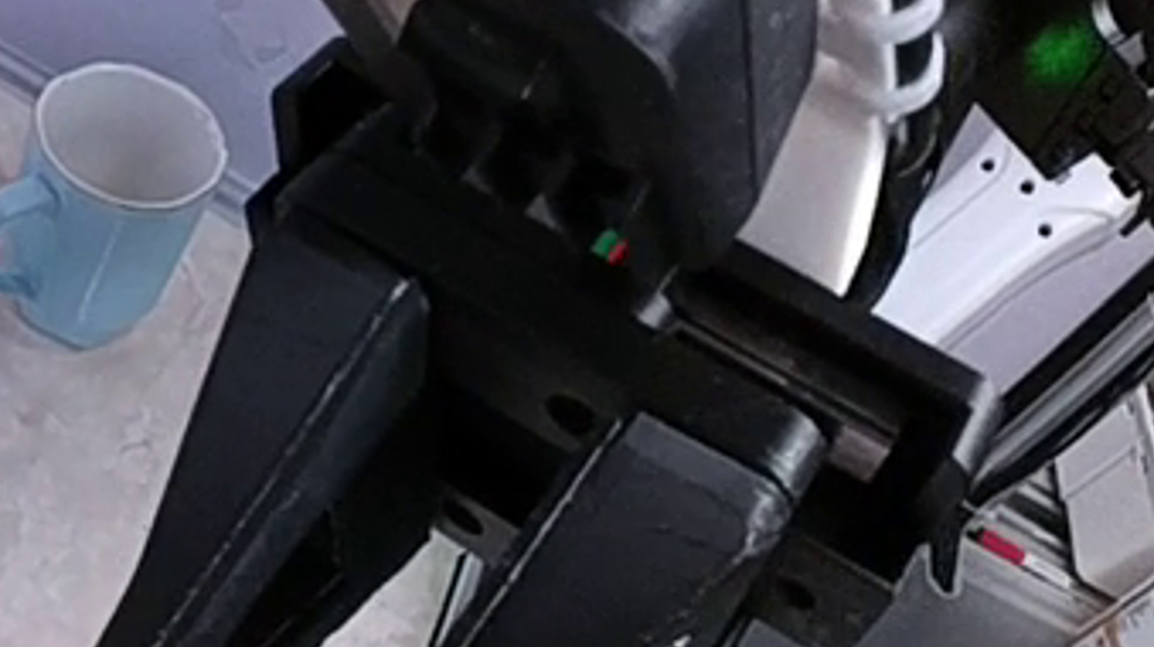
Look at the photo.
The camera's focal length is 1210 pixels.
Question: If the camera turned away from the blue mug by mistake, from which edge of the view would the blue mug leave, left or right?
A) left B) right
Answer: A)

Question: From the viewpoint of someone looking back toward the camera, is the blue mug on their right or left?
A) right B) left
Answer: A)

